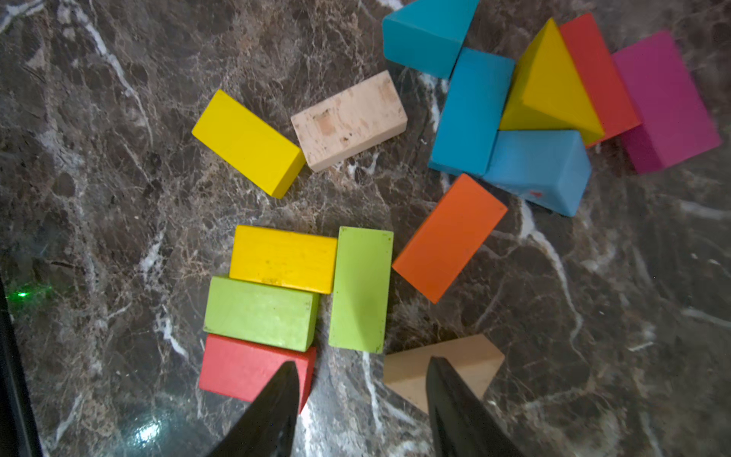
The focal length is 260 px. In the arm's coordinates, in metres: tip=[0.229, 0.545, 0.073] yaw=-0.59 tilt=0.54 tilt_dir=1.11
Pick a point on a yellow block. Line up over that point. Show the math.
Yellow block: at (240, 137)
Where the gripper would land: (371, 336)
Error right in the picture ~ -0.076 m
Error up in the picture ~ 0.101 m
Picture right, in the arm's axes = (cos(yaw), sin(yaw)) = (cos(-0.59), sin(-0.59)) = (0.831, -0.556)
Picture up, in the arm's axes = (-sin(yaw), cos(yaw)) = (0.556, 0.831)
Move = error right * picture right + error up * picture up = -0.076 * (0.831, -0.556) + 0.101 * (0.556, 0.831) = (-0.007, 0.126) m
Target = tip + move = (0.229, 0.545) + (-0.007, 0.126) = (0.222, 0.671) m
Length of the move = sqrt((-0.007)**2 + 0.126**2) = 0.126 m
Lined up to begin with (within 0.02 m)? 0.126 >= 0.02, so no
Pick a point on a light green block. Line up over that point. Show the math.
Light green block: at (364, 246)
Where the gripper would land: (371, 336)
Error right in the picture ~ -0.004 m
Error up in the picture ~ 0.043 m
Picture right, in the arm's axes = (cos(yaw), sin(yaw)) = (cos(-0.59), sin(-0.59)) = (0.831, -0.556)
Picture up, in the arm's axes = (-sin(yaw), cos(yaw)) = (0.556, 0.831)
Move = error right * picture right + error up * picture up = -0.004 * (0.831, -0.556) + 0.043 * (0.556, 0.831) = (0.021, 0.038) m
Target = tip + move = (0.229, 0.545) + (0.021, 0.038) = (0.250, 0.583) m
Length of the move = sqrt(0.021**2 + 0.038**2) = 0.043 m
Lined up to begin with (within 0.02 m)? 0.043 >= 0.02, so no
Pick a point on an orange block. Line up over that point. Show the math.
Orange block: at (468, 213)
Where the gripper would land: (371, 336)
Error right in the picture ~ 0.049 m
Error up in the picture ~ 0.059 m
Picture right, in the arm's axes = (cos(yaw), sin(yaw)) = (cos(-0.59), sin(-0.59)) = (0.831, -0.556)
Picture up, in the arm's axes = (-sin(yaw), cos(yaw)) = (0.556, 0.831)
Move = error right * picture right + error up * picture up = 0.049 * (0.831, -0.556) + 0.059 * (0.556, 0.831) = (0.074, 0.022) m
Target = tip + move = (0.229, 0.545) + (0.074, 0.022) = (0.303, 0.567) m
Length of the move = sqrt(0.074**2 + 0.022**2) = 0.077 m
Lined up to begin with (within 0.02 m)? 0.077 >= 0.02, so no
